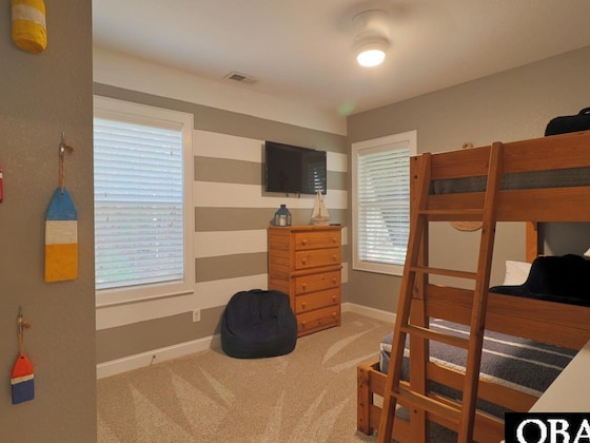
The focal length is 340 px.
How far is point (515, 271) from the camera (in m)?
2.709
